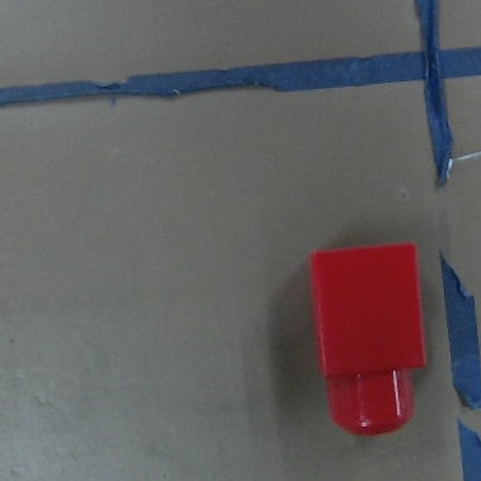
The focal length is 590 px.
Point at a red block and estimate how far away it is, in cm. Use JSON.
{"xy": [365, 286], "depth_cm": 17.4}
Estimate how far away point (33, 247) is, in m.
0.203
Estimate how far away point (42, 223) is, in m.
0.203
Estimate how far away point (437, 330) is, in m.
0.207
